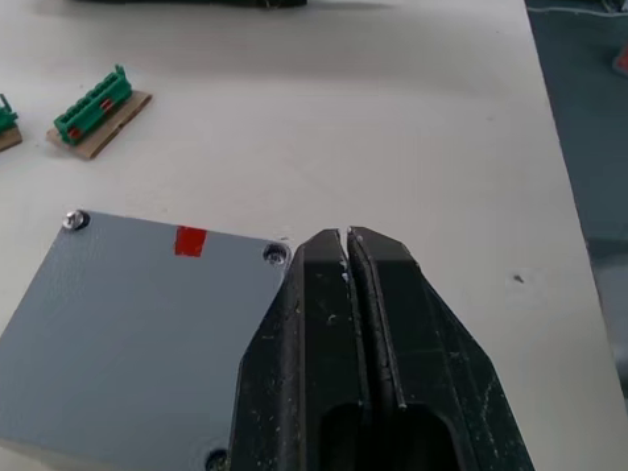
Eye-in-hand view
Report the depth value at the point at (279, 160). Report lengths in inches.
about 10.1 in
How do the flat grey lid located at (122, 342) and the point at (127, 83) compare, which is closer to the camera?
the flat grey lid located at (122, 342)
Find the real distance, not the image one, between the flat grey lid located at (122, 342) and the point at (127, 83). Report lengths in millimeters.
about 169 mm
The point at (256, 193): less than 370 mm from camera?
yes
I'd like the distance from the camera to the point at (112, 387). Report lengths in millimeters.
about 137 mm
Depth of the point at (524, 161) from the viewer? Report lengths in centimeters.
about 26.6 cm
